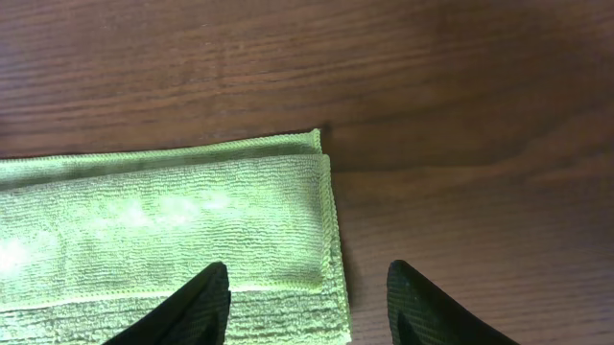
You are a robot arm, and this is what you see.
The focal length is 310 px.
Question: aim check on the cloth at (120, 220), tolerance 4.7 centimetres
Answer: no

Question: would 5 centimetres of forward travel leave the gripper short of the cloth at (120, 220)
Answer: yes

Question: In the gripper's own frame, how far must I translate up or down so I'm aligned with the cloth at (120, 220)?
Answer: down by 2.2 centimetres

